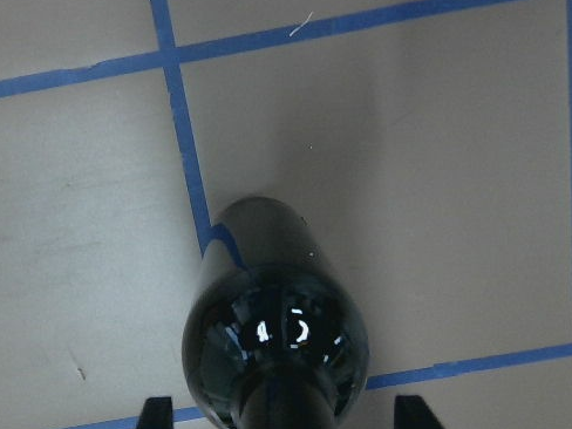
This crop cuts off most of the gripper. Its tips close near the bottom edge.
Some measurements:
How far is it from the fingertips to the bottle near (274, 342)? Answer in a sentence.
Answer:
Measured at the fingertips, my distance to the bottle near (274, 342) is 29 millimeters.
